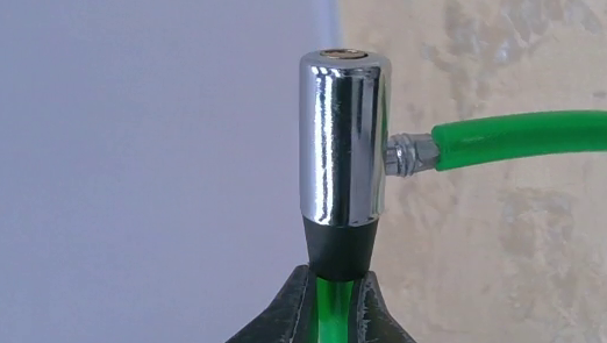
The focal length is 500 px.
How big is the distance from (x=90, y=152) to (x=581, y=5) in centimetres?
48.8

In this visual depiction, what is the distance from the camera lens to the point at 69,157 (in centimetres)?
52.1

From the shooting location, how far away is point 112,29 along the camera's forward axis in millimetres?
551

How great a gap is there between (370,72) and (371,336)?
54mm

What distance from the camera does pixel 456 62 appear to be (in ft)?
1.749

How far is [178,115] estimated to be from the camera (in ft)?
1.920

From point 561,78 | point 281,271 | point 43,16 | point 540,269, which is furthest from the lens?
point 281,271

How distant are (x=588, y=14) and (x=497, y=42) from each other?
93mm

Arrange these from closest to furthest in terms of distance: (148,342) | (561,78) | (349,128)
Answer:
1. (349,128)
2. (561,78)
3. (148,342)

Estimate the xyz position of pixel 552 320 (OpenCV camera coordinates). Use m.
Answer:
(0.251, 0.150, 0.468)

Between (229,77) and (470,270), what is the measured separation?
0.364m

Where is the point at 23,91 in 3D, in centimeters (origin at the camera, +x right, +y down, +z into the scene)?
(-25.8, -7.4, 50.4)

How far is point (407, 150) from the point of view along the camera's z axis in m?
0.121

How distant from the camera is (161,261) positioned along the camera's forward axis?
1.850ft

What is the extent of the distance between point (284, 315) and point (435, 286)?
0.529 metres

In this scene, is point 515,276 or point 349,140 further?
point 515,276

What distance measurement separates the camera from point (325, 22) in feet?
2.303

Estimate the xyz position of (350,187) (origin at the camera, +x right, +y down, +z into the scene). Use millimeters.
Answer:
(11, 4, 116)

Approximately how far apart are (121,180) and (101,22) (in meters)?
0.163

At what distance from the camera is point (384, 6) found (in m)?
0.611

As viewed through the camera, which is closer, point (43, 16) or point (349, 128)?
point (349, 128)

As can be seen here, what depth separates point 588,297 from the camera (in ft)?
1.431

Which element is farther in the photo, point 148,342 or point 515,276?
point 148,342
